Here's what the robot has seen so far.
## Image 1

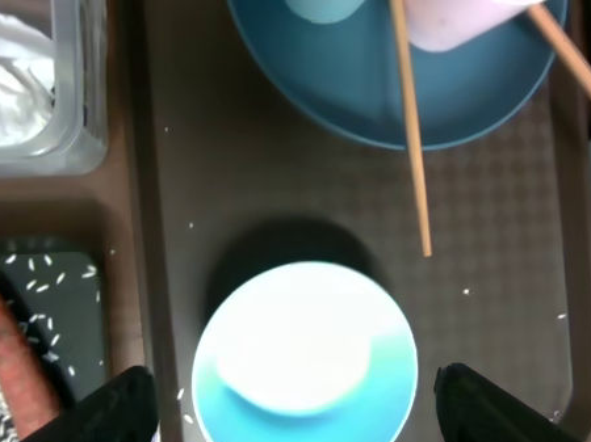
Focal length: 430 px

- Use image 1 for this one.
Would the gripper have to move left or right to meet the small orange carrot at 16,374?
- Left.
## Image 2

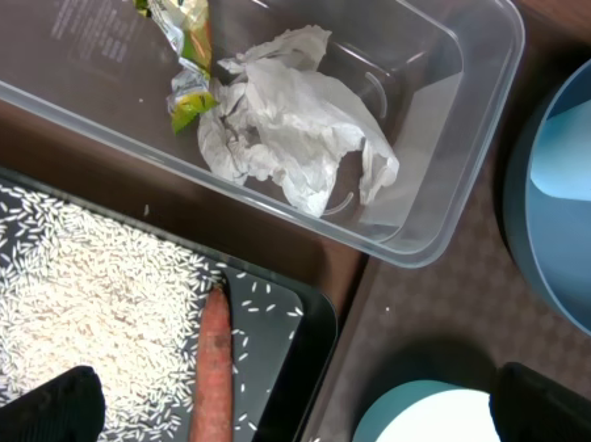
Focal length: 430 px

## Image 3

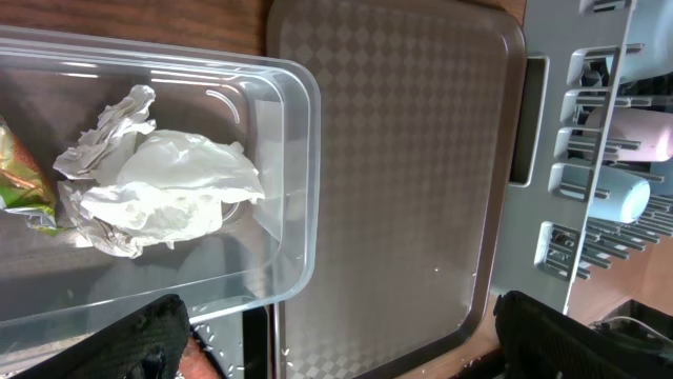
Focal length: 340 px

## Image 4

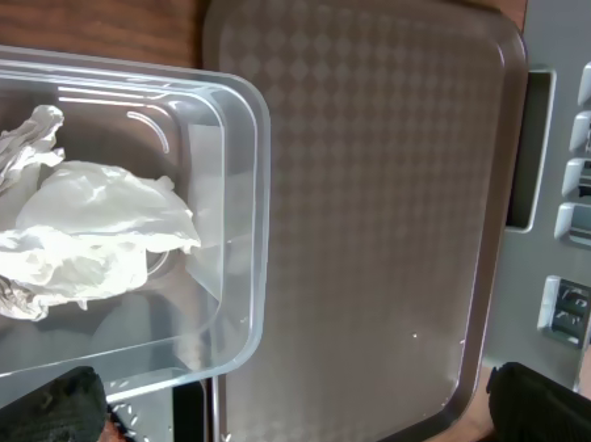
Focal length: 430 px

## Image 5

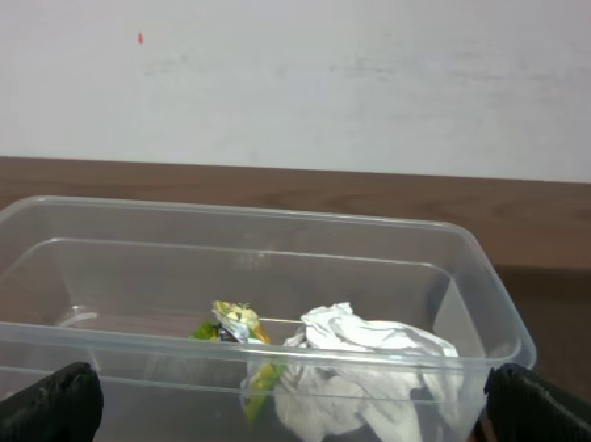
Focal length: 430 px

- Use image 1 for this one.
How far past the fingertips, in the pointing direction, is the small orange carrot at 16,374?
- 0.094 metres.
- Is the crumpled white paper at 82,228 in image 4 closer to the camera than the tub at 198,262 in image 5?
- Yep.
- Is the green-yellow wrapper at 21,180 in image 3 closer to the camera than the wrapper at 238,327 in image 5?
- Yep.
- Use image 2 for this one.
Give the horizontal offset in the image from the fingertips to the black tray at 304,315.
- 0.007 metres to the right.
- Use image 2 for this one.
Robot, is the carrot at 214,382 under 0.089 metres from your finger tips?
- Nope.
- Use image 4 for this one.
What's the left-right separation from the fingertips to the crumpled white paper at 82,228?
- 0.092 metres to the left.
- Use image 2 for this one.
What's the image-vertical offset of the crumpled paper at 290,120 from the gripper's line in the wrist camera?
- 0.031 metres up.
